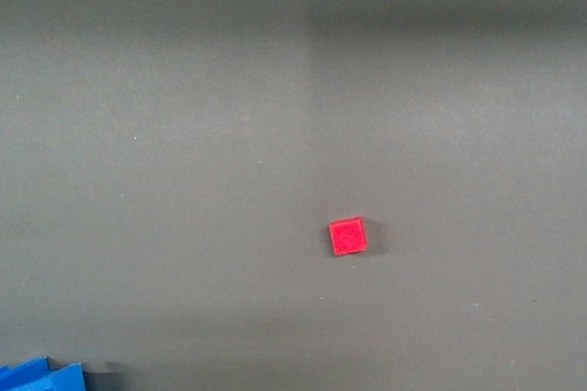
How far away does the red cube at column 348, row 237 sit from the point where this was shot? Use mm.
574 mm

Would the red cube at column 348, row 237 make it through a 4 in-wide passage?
Yes

